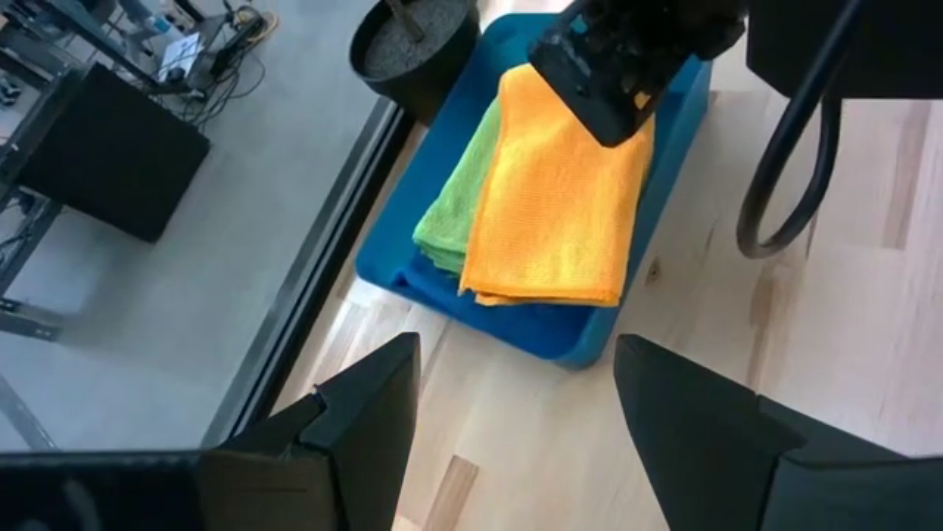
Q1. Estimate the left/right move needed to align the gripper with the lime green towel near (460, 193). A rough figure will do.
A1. 1 inch left

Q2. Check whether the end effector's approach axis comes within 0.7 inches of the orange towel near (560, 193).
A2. no

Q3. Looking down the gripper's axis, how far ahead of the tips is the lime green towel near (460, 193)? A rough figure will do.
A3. 10 inches

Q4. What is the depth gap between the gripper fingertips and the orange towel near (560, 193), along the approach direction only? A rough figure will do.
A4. 8 inches

